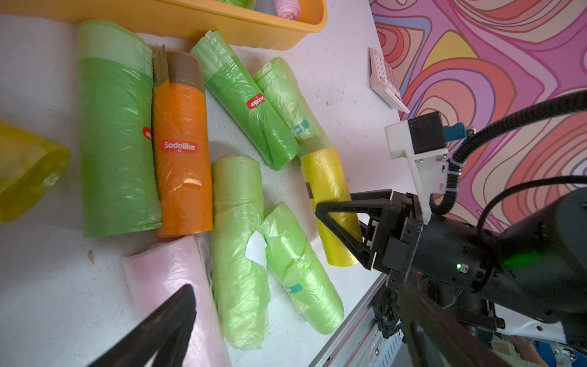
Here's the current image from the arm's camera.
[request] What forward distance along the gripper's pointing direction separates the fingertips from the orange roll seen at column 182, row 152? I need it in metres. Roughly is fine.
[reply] 0.10 metres from the fingertips.
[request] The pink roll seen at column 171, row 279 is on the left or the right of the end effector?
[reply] Easy: left.
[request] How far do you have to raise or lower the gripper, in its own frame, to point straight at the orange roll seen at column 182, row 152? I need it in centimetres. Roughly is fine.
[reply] In the gripper's frame, the vertical correction needed to align with the orange roll seen at column 182, row 152 is 3 centimetres up.
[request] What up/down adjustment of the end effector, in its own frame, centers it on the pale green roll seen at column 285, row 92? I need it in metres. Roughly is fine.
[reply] The up/down offset of the pale green roll seen at column 285, row 92 from the tool axis, in the gripper's own frame, is 0.07 metres up.
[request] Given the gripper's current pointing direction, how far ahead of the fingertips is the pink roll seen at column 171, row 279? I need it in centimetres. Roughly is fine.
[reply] Around 4 centimetres to go.
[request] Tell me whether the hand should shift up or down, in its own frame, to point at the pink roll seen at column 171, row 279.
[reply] To aim directly at the pink roll seen at column 171, row 279, the end effector must shift, in its own frame, down.
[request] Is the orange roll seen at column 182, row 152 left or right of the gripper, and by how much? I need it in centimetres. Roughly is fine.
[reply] 9 centimetres left to line up with the orange roll seen at column 182, row 152.
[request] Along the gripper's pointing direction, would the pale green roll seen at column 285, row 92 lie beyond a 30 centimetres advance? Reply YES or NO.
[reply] NO
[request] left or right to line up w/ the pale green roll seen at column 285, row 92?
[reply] Confirmed: left.
